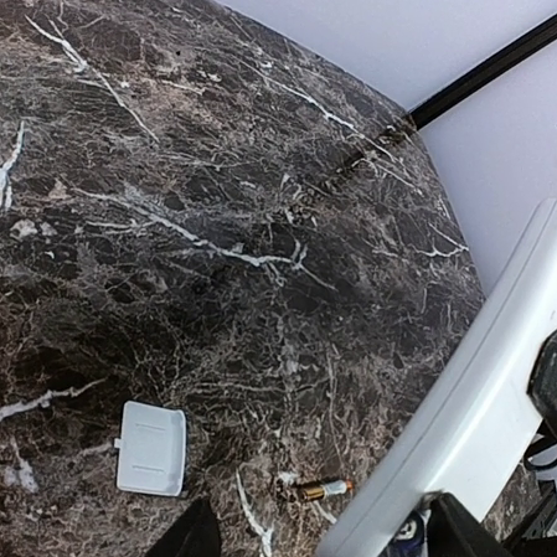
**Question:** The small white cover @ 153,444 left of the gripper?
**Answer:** yes

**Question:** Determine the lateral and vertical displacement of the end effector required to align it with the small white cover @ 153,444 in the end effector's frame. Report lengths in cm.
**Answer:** You'd move 9.1 centimeters to the left and 7.5 centimeters down.

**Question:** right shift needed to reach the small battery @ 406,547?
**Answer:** yes

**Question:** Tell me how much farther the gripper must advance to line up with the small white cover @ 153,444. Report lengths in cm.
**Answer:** That'd be 9.6 centimeters.

